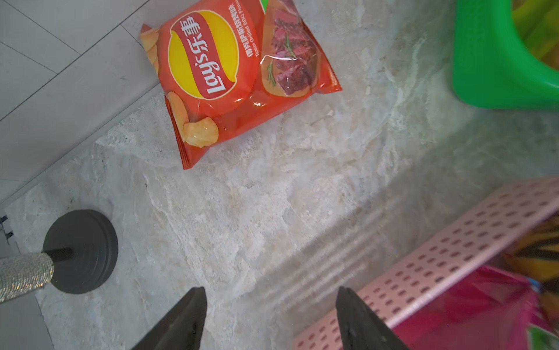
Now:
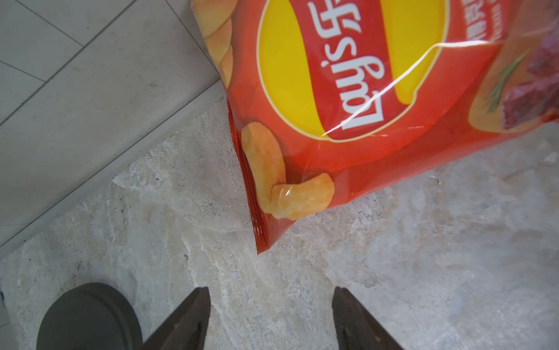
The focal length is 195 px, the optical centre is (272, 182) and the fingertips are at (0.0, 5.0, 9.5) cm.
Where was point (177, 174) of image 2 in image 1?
[139, 134]
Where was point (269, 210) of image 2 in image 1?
[184, 139]
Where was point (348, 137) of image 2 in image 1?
[212, 97]
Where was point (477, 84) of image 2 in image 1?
[260, 73]
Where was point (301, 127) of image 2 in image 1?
[190, 92]
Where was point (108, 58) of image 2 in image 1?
[95, 61]
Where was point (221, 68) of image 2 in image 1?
[154, 67]
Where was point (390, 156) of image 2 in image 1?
[240, 108]
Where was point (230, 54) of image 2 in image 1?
[157, 60]
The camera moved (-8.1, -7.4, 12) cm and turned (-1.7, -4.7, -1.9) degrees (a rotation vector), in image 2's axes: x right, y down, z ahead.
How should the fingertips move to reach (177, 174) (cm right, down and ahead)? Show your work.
Match in image 1: (139, 134)
Lens distortion: small, but non-square pixels can throw off triangulation
Depth by eye ~ 18.2 cm
Right of the camera = (x - centre x) * depth / focal length = (177 - 272) * 18.2 / 195 = -8.9 cm
Down from the camera = (y - centre y) * depth / focal length = (174 - 182) * 18.2 / 195 = -0.7 cm
Offset = (right, down, depth) - fingertips = (-8.9, -0.7, 18.2) - (0.0, 5.0, 9.5) = (-8.9, -5.7, 8.7) cm
Between the fingers? no
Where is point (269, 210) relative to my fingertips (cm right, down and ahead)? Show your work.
Match in image 1: (184, 139)
Lens distortion: small, but non-square pixels can throw off triangulation
Depth by eye ~ 11.6 cm
Right of the camera = (x - centre x) * depth / focal length = (269 - 272) * 11.6 / 195 = -0.2 cm
Down from the camera = (y - centre y) * depth / focal length = (210 - 182) * 11.6 / 195 = 1.7 cm
Offset = (right, down, depth) - fingertips = (-0.2, 1.7, 11.6) - (0.0, 5.0, 9.5) = (-0.2, -3.3, 2.1) cm
Between the fingers? no
